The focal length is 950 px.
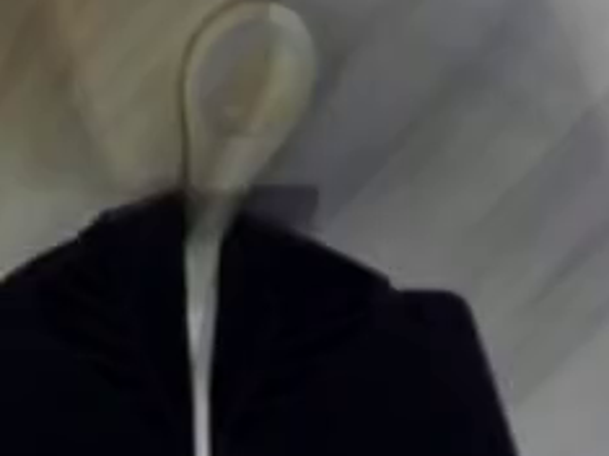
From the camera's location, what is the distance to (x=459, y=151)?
0.207 metres

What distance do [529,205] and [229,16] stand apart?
0.080m

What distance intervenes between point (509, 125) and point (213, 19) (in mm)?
67

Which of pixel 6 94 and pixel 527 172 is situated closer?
pixel 6 94

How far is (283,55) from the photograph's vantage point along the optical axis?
19.1 cm

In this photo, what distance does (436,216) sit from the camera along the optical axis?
0.215 metres

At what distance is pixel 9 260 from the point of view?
0.675ft

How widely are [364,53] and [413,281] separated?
5.7cm

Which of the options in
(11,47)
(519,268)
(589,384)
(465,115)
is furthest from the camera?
(589,384)

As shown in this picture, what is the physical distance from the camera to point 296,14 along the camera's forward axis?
7.33 inches

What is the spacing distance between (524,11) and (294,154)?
55 millimetres

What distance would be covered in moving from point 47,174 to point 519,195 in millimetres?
103

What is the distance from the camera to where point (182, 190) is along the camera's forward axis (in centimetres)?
21.1

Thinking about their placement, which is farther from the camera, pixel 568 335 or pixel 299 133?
pixel 568 335

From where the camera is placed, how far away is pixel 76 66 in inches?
7.25

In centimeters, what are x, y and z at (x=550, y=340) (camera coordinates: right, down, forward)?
(5.8, 2.6, 23.7)

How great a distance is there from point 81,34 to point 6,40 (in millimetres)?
15

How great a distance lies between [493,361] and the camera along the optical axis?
238mm

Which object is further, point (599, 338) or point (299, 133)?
point (599, 338)

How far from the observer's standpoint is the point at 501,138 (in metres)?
0.207

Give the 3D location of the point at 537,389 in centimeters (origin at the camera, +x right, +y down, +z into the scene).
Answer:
(5.6, 3.9, 24.5)

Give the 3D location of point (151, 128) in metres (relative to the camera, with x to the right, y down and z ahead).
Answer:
(-0.032, -0.021, 0.194)

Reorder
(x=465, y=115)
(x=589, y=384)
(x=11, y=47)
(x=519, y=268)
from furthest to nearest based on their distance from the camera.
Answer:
(x=589, y=384) > (x=519, y=268) > (x=465, y=115) > (x=11, y=47)
